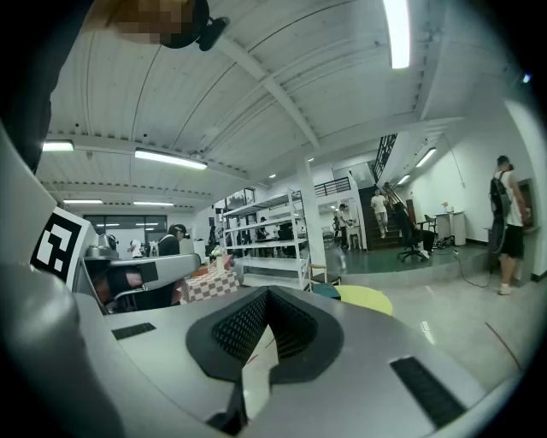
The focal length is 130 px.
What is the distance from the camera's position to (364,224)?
3.224m

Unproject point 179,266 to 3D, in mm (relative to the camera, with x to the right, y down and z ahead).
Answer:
(-107, 54, 126)

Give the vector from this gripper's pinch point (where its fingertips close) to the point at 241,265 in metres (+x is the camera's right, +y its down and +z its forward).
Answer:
(-0.482, 0.672, 1.853)

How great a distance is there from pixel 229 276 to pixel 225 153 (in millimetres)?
2153

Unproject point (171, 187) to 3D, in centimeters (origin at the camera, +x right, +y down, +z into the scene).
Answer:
(-280.0, -90.5, 298.4)

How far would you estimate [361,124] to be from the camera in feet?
5.415

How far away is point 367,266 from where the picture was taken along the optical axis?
2.072 m

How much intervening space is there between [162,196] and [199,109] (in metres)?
2.975

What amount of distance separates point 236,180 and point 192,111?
226.3 cm

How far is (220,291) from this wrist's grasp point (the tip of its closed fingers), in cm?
159.9

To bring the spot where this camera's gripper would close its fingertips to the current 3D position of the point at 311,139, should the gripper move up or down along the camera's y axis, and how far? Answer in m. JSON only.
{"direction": "up", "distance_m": 1.430}

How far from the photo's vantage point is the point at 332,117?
62.19 inches

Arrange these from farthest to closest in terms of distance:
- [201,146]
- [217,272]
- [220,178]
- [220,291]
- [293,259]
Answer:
[220,178]
[293,259]
[201,146]
[217,272]
[220,291]

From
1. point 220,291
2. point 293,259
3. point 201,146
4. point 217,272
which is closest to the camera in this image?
point 220,291

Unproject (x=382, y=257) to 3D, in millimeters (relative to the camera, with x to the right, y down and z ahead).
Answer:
(2447, 835, 2269)

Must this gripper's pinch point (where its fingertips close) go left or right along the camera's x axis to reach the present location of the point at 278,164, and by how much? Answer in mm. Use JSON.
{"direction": "right", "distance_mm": 141}

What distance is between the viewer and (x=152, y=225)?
3774mm

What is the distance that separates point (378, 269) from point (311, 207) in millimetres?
1661

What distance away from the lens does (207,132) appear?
1310mm

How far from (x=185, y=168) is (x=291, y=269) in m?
2.919

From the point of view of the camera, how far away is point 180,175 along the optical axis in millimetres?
2586

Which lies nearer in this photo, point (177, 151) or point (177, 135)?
point (177, 135)

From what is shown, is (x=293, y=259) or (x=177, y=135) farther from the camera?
(x=293, y=259)

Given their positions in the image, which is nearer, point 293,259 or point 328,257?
point 293,259

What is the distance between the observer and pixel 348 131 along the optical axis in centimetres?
181.4

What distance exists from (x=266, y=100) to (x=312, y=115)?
744mm

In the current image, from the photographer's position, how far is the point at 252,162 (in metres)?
2.719
